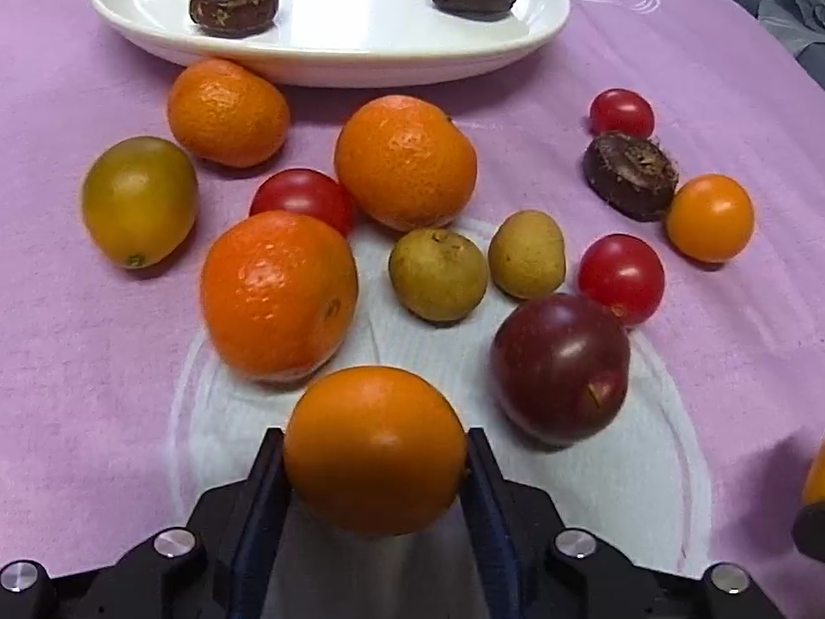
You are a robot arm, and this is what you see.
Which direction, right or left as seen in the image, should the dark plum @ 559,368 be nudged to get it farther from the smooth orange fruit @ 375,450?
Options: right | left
right
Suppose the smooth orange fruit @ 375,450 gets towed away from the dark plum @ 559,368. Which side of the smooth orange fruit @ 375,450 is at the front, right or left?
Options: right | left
left
